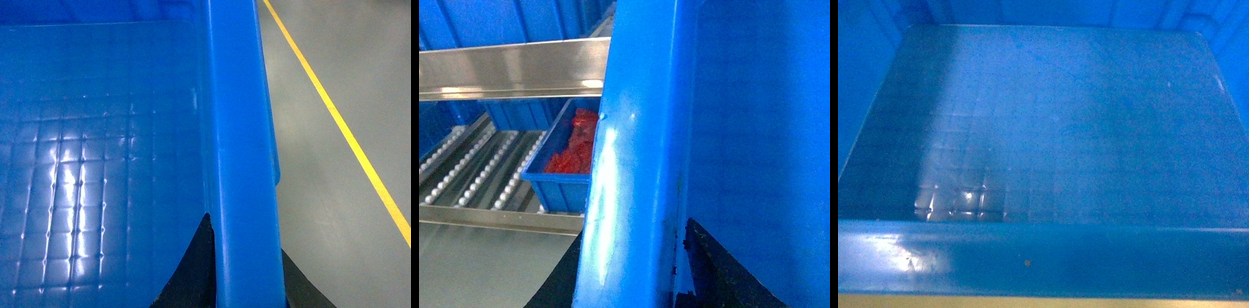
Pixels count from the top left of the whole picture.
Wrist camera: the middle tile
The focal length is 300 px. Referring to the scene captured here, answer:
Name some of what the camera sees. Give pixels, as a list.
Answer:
- steel crossbar [486,68]

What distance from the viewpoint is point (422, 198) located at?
107.0cm

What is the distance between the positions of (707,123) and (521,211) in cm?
88.3

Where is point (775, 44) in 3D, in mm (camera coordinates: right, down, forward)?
(123, -90, 248)

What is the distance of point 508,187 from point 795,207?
0.986m

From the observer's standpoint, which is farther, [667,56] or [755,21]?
[755,21]

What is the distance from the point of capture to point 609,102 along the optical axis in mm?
71

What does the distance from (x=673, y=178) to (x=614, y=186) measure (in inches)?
0.52

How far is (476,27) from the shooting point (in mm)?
513

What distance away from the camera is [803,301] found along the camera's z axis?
172 millimetres

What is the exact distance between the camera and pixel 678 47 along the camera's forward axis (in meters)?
0.073

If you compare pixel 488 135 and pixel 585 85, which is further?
pixel 488 135

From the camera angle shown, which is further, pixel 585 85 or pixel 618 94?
pixel 585 85

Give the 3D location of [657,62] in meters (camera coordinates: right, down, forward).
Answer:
(0.008, -0.021, 0.071)

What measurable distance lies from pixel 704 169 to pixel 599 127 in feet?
0.544

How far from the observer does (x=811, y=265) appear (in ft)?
0.632

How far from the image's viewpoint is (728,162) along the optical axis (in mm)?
225

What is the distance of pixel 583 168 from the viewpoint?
96.4 cm
